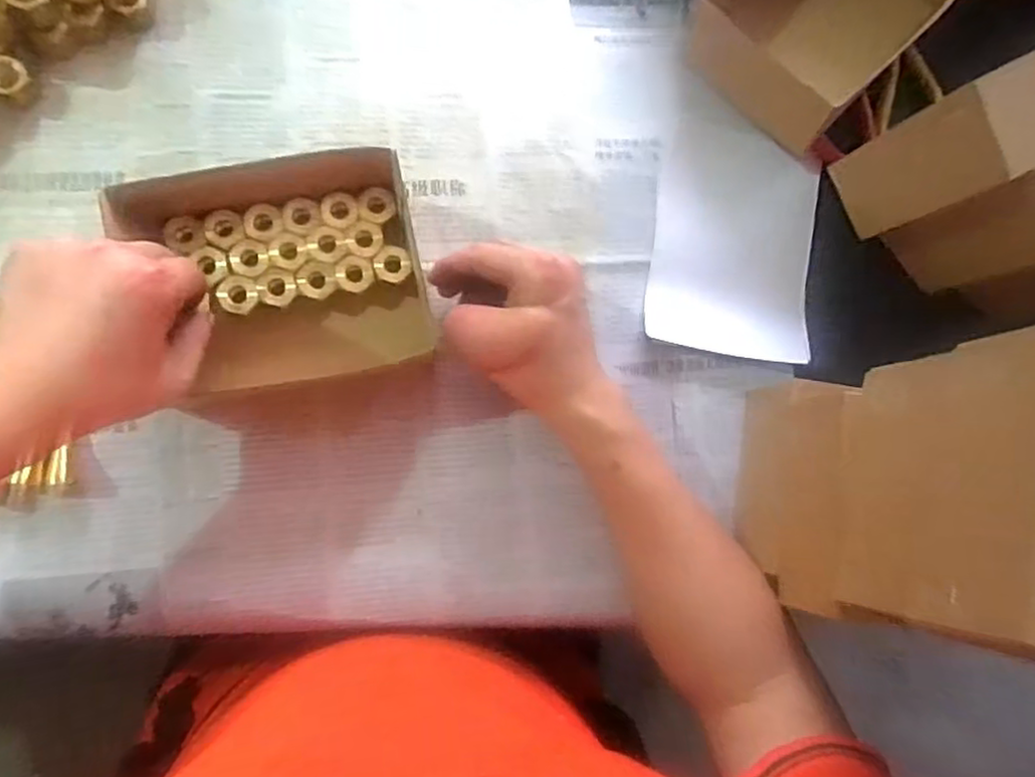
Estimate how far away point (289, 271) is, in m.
0.388
